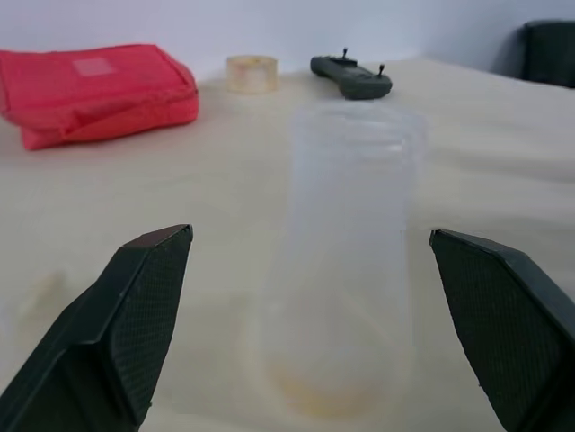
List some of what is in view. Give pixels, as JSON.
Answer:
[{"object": "bottle", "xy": [346, 260]}]

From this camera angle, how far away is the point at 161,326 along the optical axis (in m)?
0.07

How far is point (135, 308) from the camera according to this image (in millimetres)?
64

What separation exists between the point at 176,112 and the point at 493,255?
0.48m

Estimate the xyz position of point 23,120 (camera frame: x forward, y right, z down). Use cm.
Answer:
(41.0, -31.0, -11.5)

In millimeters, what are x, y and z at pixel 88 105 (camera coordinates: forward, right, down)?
(426, -242, -136)

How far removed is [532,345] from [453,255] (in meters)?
0.03

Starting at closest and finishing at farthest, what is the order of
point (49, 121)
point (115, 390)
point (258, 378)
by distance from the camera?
point (115, 390) < point (258, 378) < point (49, 121)

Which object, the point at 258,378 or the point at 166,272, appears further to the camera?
the point at 258,378

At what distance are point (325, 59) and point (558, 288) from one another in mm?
784

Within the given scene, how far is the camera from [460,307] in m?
0.09

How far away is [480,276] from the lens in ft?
0.25

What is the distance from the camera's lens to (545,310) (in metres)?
0.06

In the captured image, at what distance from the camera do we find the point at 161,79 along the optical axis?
0.50 m

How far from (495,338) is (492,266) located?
0.57 inches

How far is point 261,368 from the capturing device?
0.19 meters

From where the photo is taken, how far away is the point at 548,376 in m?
0.06

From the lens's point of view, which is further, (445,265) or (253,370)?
(253,370)
